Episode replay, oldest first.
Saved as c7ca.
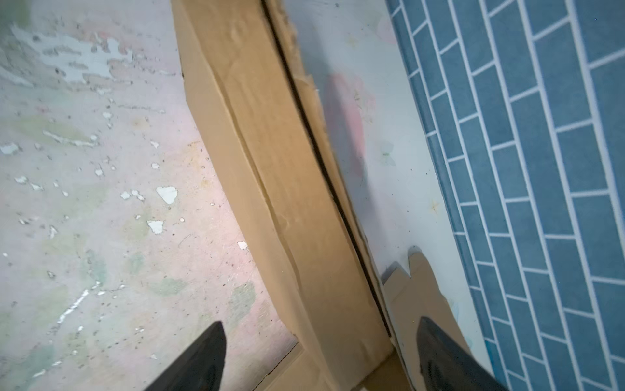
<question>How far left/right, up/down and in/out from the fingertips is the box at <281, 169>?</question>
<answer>left by 2.1 cm, up by 4.3 cm, forward by 7.1 cm</answer>
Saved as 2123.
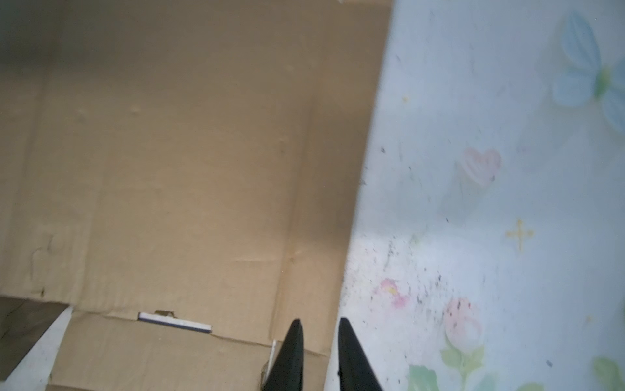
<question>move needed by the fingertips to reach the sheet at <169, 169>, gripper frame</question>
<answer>left by 11.9 cm, up by 3.1 cm, forward by 11.2 cm</answer>
